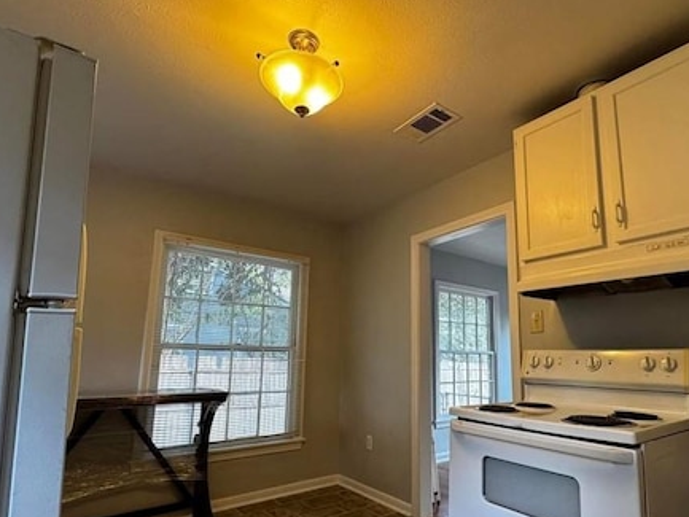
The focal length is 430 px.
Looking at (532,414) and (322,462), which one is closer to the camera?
(532,414)

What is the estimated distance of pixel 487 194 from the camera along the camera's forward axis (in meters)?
2.70

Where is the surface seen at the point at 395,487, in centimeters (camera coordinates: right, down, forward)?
(38, 169, 302)

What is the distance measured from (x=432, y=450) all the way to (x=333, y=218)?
2.14 metres

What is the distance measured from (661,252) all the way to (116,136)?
2840mm

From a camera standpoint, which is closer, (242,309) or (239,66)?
(239,66)

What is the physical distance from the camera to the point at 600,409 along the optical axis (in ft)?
5.28

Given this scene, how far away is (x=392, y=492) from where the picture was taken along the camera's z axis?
9.96 feet

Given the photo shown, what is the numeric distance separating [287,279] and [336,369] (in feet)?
3.02

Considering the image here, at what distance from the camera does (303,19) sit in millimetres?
1746

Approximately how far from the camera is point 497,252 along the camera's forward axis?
4.81m

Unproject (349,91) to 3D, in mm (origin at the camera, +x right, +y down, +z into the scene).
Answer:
(42, -788, 2159)

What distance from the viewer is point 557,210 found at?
72.9 inches

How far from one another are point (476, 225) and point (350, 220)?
4.80 ft

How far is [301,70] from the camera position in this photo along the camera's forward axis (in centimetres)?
176

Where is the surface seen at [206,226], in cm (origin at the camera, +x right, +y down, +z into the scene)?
(-101, -22, 347)

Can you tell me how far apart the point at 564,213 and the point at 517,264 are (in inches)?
17.8

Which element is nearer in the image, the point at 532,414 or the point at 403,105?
the point at 532,414

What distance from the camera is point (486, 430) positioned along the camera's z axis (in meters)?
1.52

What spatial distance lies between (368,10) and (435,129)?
0.87m

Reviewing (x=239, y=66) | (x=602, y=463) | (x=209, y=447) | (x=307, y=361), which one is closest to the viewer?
(x=602, y=463)

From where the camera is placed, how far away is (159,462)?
2.87 metres

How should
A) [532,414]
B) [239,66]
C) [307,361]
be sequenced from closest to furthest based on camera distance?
[532,414] → [239,66] → [307,361]
